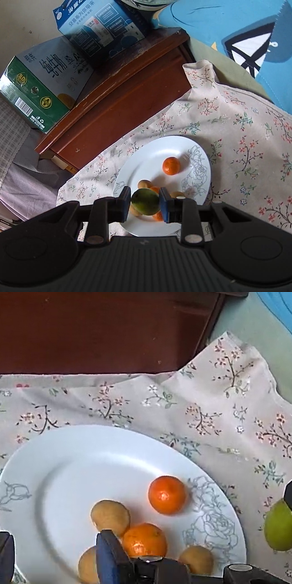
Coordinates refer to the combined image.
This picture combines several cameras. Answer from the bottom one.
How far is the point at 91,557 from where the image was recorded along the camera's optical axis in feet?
0.828

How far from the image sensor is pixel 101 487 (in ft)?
1.097

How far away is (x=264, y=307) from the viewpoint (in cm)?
44.9

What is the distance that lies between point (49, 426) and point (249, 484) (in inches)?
8.39

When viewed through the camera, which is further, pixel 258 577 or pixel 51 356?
pixel 51 356

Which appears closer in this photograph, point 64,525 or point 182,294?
point 64,525

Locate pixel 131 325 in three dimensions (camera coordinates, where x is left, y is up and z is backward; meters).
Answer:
(0.012, 0.119, -0.428)

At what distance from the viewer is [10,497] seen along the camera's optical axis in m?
0.278

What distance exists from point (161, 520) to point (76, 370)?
0.632 ft

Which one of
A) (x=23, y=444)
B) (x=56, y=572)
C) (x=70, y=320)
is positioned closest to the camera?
(x=56, y=572)

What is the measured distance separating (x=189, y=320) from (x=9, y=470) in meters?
0.280

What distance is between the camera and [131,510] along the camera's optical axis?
0.329 m

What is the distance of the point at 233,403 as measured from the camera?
48.7cm

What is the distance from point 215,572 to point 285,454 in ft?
0.603

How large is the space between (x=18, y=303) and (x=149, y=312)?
14.6 centimetres

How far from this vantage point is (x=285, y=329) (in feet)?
1.404

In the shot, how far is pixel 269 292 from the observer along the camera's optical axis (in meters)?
0.436

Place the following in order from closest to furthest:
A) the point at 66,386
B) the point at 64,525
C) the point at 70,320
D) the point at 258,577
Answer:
1. the point at 258,577
2. the point at 64,525
3. the point at 70,320
4. the point at 66,386

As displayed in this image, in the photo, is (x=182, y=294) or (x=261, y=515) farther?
(x=182, y=294)

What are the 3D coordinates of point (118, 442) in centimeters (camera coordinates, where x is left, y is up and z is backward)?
(2.5, -0.4, -37.5)

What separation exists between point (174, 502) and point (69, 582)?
0.112 m

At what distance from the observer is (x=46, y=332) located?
379mm

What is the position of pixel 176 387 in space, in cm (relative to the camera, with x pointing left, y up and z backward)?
(-3.8, 6.1, -50.4)
